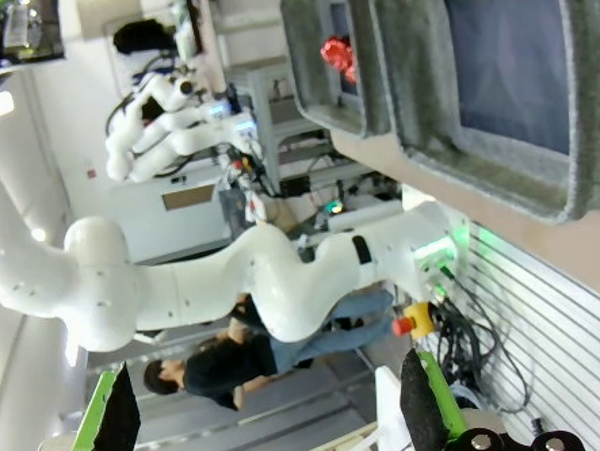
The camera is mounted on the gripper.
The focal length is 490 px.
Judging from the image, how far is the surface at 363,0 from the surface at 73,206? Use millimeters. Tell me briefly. Roughly 6178 mm.
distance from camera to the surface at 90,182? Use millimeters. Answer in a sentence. The camera is 6003 mm from the surface at 90,182.
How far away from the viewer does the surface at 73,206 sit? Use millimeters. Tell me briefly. Approximately 5984 mm.
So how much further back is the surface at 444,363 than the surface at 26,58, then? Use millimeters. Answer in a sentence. The surface at 444,363 is 733 mm farther back.
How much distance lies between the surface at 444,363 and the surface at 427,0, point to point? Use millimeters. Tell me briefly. Roughly 769 mm in a straight line.
